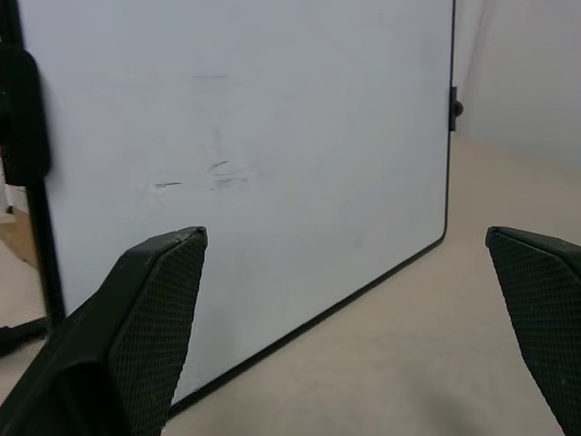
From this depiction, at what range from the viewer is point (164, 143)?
13.6 cm

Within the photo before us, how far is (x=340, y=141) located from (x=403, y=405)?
0.121 meters

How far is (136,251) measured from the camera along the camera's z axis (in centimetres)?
8.3

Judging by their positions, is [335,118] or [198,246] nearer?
[198,246]

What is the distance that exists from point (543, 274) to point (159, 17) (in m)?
0.124

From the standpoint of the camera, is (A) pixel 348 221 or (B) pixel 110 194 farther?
(A) pixel 348 221

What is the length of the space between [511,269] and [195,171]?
10.1 cm

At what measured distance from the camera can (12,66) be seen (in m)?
0.103

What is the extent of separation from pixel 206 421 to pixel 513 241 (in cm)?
12.6

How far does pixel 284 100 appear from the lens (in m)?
0.173

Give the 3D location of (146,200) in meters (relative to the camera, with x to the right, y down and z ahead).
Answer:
(-0.045, -0.005, 0.134)

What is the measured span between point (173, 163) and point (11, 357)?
0.137 meters

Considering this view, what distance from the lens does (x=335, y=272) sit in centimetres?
22.0

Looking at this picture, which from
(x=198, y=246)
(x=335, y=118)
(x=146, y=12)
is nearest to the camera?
(x=198, y=246)

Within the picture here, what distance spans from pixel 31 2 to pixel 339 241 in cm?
15.8

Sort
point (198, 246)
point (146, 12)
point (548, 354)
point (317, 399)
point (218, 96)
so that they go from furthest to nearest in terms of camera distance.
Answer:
1. point (317, 399)
2. point (218, 96)
3. point (146, 12)
4. point (198, 246)
5. point (548, 354)

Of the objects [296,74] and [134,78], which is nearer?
[134,78]

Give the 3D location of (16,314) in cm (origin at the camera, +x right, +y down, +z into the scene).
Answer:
(-14.5, 5.1, 22.9)

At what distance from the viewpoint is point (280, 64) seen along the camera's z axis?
0.170 meters

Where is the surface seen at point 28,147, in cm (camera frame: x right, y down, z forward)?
(-6.5, -1.8, 10.7)

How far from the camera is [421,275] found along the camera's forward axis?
0.917ft

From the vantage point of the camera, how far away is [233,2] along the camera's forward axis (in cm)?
14.8

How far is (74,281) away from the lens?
0.401 ft
